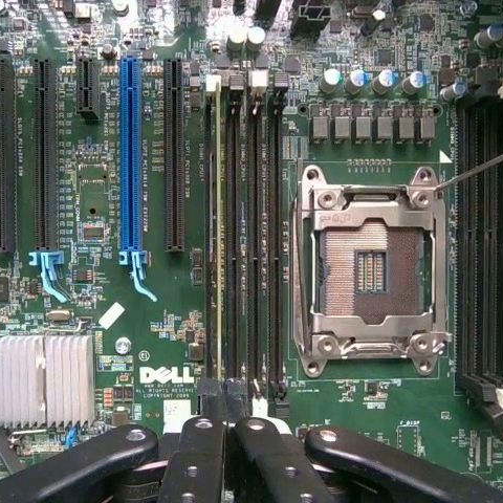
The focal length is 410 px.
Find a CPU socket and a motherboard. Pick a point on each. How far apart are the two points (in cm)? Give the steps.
CPU socket: pixel (368, 243), depth ≈ 20.0 cm
Motherboard: pixel (256, 140), depth ≈ 19.9 cm
Gap in the image plane ≈ 7.4 cm
Depth gap = 20.0 - 19.9 = 0.1 cm
Total distance = √(gap in the image plane² + depth gap²) = √(7.4² + 0.1²) = 7.4 cm
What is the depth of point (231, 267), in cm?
19.9
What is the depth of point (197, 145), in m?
0.201
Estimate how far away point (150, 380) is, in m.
0.202
